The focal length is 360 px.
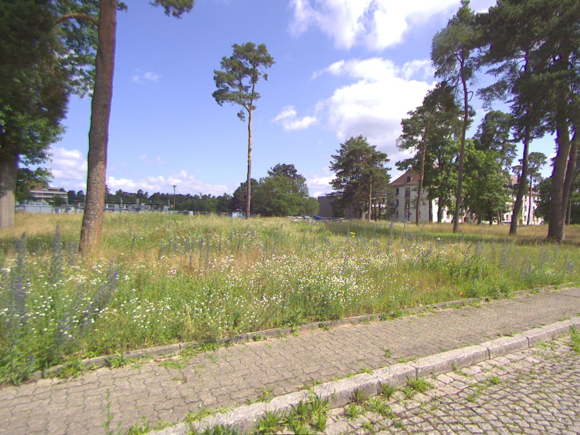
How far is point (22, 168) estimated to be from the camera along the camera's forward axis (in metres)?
22.6

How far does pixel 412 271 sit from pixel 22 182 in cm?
2401

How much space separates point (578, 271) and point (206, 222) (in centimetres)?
1237

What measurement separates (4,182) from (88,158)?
14.4 meters

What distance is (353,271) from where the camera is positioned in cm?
597

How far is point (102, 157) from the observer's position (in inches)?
422

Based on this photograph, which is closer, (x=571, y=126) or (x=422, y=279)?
(x=422, y=279)

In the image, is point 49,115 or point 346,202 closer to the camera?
point 49,115

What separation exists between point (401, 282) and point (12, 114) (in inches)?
906

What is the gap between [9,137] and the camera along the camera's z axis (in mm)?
19038

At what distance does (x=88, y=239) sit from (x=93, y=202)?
229cm

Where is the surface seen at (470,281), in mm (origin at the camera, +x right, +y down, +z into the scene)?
(3339, 1132, 6606)

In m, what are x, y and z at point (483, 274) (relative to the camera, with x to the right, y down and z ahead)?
(3.83, 1.09, 7.08)

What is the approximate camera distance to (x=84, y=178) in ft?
34.8

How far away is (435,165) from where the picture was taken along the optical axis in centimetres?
5630

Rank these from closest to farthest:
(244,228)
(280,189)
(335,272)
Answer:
(335,272)
(244,228)
(280,189)

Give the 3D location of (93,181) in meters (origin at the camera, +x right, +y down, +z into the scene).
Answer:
(-5.82, -1.02, 10.56)

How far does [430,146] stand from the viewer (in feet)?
198

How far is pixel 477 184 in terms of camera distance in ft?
214

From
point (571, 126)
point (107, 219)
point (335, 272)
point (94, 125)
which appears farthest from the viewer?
point (107, 219)

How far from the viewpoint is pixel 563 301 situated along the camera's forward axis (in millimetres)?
6257

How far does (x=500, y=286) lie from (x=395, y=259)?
209 cm

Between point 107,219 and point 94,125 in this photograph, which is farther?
point 107,219
